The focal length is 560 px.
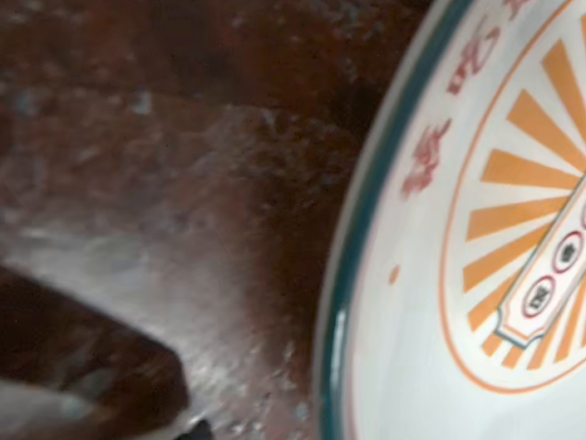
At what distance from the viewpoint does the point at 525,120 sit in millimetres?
115

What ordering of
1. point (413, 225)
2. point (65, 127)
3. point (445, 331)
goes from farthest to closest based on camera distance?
point (445, 331) > point (413, 225) > point (65, 127)

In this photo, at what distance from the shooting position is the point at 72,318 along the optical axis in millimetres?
99

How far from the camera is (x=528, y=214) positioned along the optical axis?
130 mm

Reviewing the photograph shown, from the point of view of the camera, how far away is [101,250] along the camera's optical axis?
96mm

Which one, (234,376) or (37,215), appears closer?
(37,215)

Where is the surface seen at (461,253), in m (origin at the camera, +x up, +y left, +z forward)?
(-0.007, -0.038, 0.123)

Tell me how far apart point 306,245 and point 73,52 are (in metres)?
0.048

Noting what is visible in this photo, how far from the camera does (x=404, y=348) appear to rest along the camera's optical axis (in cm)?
11.9

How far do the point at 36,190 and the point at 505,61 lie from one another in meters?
0.078

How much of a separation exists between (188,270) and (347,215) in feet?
0.100

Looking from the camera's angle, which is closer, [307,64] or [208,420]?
[307,64]

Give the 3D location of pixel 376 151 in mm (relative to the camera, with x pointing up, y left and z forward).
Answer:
(9, -12, 80)

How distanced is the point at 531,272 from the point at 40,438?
0.343ft

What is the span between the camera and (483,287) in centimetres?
13.3

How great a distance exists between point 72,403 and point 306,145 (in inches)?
1.99

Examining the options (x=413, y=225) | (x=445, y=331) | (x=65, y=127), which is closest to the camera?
(x=65, y=127)

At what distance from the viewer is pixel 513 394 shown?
161 mm

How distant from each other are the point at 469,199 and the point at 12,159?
77 mm

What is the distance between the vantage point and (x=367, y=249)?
8.8 centimetres

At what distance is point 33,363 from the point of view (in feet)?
0.328

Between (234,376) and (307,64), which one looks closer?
(307,64)

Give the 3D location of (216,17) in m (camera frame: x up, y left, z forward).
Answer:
(0.027, 0.010, 0.086)
